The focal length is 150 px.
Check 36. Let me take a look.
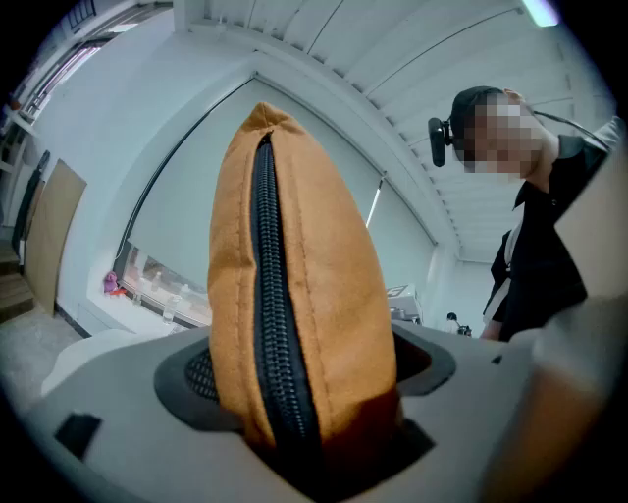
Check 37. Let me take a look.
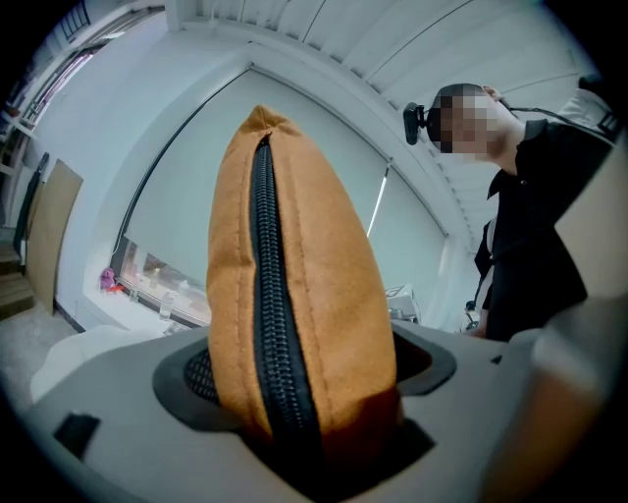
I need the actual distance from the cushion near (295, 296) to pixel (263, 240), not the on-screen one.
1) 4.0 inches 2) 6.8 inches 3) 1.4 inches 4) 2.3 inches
3
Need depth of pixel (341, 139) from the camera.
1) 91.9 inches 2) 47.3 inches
2
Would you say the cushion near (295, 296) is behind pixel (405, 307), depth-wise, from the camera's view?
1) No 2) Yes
1
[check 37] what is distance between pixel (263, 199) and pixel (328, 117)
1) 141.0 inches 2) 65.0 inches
2
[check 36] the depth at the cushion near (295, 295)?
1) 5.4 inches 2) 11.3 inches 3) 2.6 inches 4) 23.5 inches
3
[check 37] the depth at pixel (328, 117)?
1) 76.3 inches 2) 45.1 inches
2
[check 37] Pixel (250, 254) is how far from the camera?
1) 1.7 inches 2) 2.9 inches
2
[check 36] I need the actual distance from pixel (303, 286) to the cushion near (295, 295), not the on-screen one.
0.2 inches
